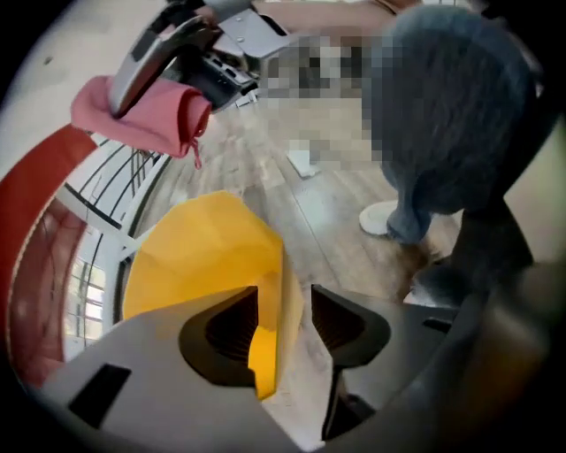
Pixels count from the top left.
<question>The point at [219, 306] is how far from the camera? Measure in centimeters. A rough figure will do. Digits only.</question>
<answer>6</answer>
<question>How far is the point at [320, 260] from where the picture was taken? Measure in centimeters. A rough figure will do. Digits only.</question>
<answer>35</answer>
<question>Depth ordering question: the point at [344, 191] in front of the point at [239, 172] relative to the camera? Answer yes or no.</question>
<answer>yes</answer>
<question>What is the distance between the camera and the point at [368, 268]? Measure in centimeters. A rough figure will do. Digits only.</question>
<answer>31</answer>
<question>Out of the point at [160, 187] and the point at [326, 229], which is closer in?</question>
<answer>point at [326, 229]</answer>
